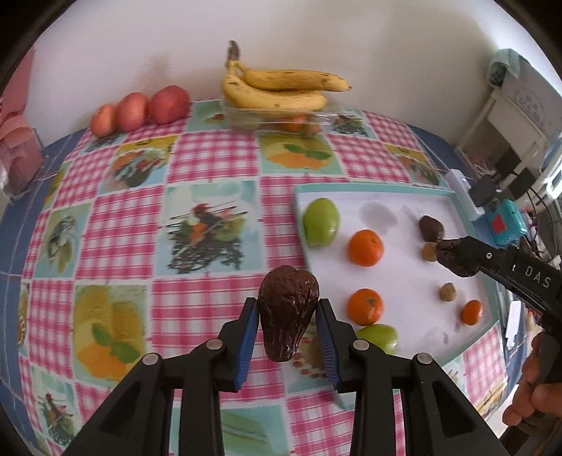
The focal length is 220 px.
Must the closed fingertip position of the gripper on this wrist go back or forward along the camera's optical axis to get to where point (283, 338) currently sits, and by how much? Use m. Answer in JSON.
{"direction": "back", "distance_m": 0.021}

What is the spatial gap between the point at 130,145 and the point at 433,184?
54.0 centimetres

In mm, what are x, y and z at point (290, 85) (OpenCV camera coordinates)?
(9, -254, 269)

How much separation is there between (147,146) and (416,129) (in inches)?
24.33

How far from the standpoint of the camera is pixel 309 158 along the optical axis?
0.944 ft

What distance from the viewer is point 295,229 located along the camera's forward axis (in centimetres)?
24.0

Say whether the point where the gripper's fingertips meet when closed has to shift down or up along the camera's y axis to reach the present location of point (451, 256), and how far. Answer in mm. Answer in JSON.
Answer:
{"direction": "up", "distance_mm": 26}

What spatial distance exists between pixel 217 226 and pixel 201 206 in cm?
3.5

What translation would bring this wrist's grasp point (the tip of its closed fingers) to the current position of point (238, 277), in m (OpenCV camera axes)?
(-0.044, -0.005, 0.075)

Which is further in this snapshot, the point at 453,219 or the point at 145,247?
the point at 453,219

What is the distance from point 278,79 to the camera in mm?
258

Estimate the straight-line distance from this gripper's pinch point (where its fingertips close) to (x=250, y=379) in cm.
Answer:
9.5

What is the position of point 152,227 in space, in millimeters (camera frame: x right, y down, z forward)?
(-152, -22, 215)

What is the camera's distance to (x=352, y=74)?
1.097ft

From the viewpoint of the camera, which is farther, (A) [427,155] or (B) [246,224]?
(A) [427,155]

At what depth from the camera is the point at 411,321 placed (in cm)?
20.4

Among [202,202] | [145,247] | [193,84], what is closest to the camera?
[145,247]

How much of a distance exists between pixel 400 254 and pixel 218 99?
43.6cm

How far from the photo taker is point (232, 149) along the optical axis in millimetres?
278

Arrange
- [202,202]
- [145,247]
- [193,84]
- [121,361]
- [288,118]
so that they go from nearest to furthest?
1. [121,361]
2. [145,247]
3. [202,202]
4. [288,118]
5. [193,84]

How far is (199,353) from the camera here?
7.0 centimetres

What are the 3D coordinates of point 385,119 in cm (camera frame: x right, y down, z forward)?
(24.1, -30.4, 40.6)

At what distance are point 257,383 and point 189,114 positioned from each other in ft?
1.436

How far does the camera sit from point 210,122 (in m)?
0.317

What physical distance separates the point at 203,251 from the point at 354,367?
7.30 inches

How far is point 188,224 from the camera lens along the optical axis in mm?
223
